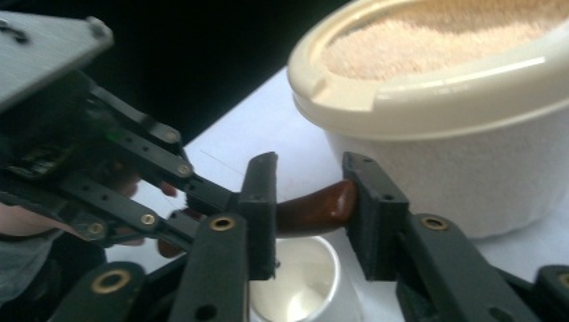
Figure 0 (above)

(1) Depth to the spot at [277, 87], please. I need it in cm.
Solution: about 56.8 cm
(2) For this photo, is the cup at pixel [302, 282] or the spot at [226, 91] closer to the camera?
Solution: the cup at pixel [302, 282]
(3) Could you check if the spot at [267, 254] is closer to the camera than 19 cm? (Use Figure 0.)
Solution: yes
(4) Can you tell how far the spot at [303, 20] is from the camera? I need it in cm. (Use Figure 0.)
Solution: about 129.0 cm
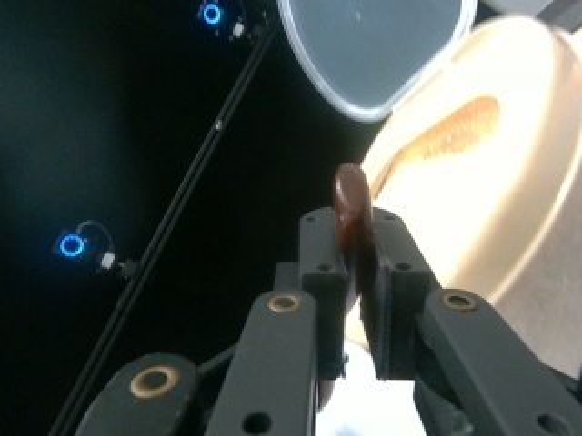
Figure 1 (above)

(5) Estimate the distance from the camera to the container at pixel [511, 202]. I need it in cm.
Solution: about 14.1 cm
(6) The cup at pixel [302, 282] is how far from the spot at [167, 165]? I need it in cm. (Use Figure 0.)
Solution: about 13.3 cm
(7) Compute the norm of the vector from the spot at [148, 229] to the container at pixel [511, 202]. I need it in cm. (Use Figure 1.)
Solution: about 117.4 cm
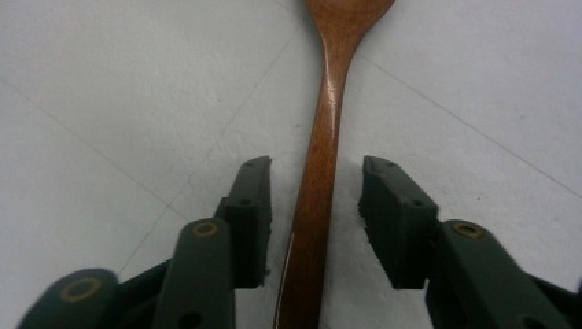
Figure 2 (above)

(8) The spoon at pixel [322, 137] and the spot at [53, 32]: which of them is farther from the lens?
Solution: the spot at [53, 32]
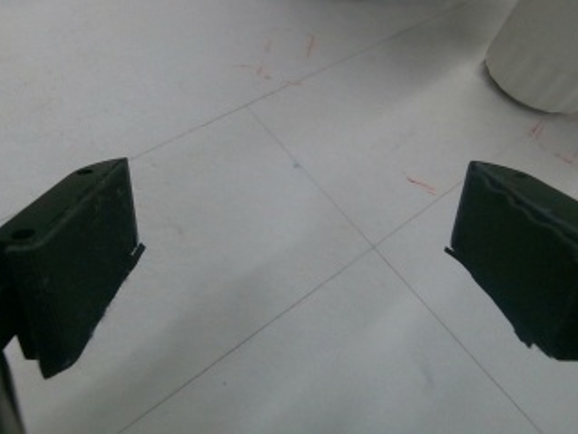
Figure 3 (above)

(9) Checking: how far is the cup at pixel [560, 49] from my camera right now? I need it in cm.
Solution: about 18.7 cm
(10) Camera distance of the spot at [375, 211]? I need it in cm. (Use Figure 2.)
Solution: about 8.4 cm
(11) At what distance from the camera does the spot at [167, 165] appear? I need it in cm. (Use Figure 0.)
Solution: about 15.6 cm
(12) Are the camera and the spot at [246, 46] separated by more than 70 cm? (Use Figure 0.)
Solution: yes
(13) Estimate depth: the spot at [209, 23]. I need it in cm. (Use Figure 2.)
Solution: about 12.2 cm
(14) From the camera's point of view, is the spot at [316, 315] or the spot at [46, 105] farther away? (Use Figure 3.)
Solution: the spot at [46, 105]
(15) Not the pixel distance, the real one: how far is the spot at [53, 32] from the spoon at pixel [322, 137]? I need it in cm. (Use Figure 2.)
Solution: about 12.4 cm
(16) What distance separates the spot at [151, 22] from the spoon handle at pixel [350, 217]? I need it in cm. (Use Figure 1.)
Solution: about 145.8 cm
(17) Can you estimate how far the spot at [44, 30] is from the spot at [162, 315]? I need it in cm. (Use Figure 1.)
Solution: about 90.7 cm
